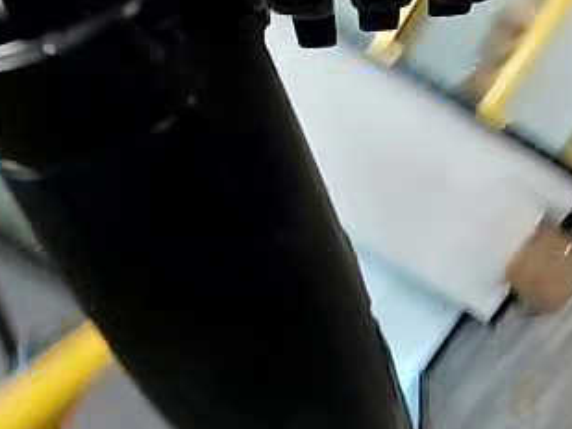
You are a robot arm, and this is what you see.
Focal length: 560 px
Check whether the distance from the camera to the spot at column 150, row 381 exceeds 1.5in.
yes
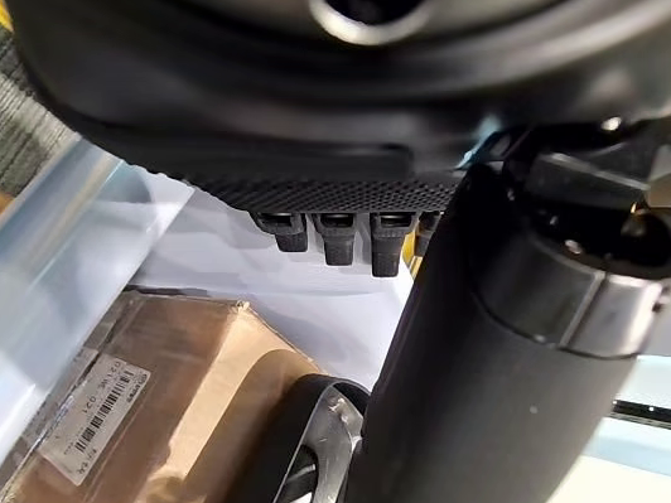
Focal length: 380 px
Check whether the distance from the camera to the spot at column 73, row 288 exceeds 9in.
no
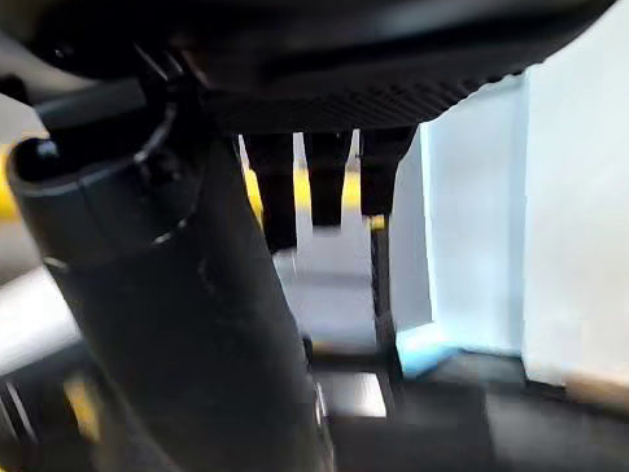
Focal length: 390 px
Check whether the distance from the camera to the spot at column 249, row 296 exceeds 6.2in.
no
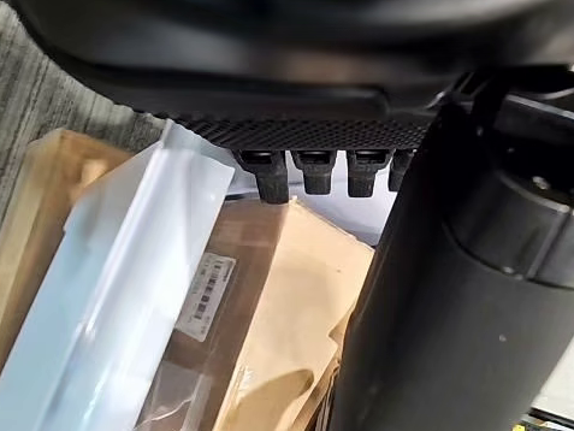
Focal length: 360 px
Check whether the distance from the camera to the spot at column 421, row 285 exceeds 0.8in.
yes
